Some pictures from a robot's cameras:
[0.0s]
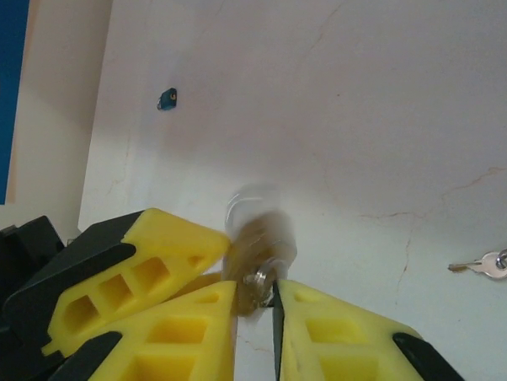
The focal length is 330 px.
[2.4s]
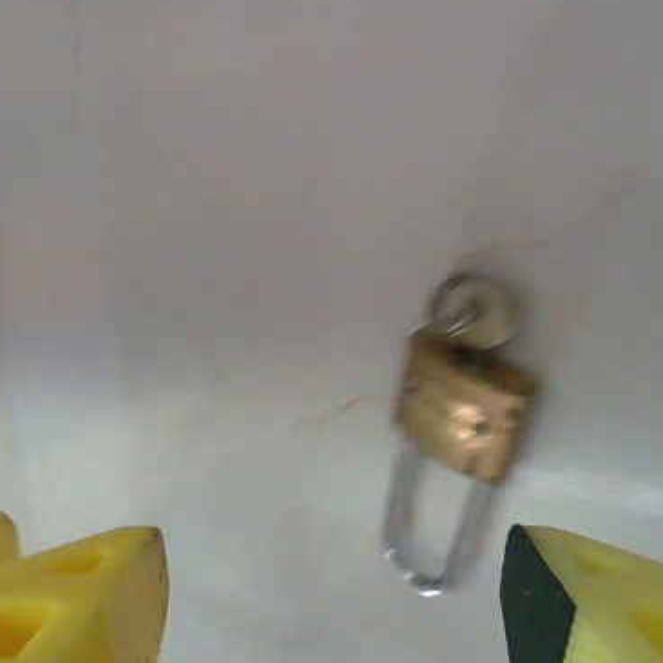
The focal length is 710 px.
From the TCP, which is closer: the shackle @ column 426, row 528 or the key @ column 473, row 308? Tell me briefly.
The nearer one: the key.
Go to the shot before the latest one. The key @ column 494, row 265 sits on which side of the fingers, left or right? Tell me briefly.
Right, judging by the image.
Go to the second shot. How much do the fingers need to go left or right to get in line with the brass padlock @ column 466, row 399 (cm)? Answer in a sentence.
It comes to 2.9 cm to the right.
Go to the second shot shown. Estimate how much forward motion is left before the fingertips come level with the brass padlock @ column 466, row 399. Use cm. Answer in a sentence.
The brass padlock @ column 466, row 399 is 6.3 cm ahead.
